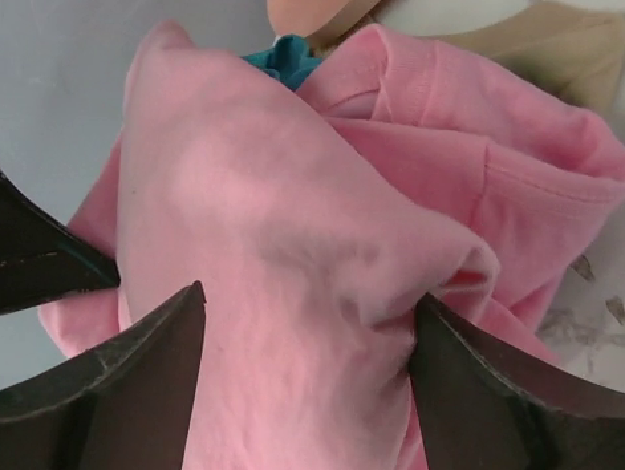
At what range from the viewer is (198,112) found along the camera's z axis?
0.194 meters

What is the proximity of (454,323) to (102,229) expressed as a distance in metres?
0.226

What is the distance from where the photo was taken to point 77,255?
10.62 inches

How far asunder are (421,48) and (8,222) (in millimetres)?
203

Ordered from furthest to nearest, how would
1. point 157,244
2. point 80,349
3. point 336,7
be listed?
1. point 336,7
2. point 80,349
3. point 157,244

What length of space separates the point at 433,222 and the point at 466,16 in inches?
6.50

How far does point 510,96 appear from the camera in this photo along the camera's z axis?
0.188 m

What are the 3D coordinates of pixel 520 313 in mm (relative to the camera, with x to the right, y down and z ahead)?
(74, 28, 184)

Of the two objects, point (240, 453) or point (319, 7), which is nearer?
point (240, 453)

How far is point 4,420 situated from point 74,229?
0.244 meters

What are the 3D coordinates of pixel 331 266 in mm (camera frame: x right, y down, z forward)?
(5, 9, 146)

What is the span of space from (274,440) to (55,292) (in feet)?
0.512

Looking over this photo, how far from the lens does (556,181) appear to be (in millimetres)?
168

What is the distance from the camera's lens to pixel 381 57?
0.604 feet

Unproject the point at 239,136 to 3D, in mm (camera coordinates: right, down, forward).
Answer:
(-25, -33, 175)

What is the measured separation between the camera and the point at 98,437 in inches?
3.00

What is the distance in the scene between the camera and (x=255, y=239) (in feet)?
0.542

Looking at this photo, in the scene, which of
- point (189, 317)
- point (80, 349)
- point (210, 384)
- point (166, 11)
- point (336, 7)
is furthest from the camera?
point (166, 11)

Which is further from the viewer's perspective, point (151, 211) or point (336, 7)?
point (336, 7)

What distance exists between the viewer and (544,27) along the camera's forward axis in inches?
8.20

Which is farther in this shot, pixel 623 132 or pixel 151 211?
pixel 151 211

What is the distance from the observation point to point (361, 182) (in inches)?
5.97

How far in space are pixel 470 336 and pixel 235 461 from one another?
0.115 metres
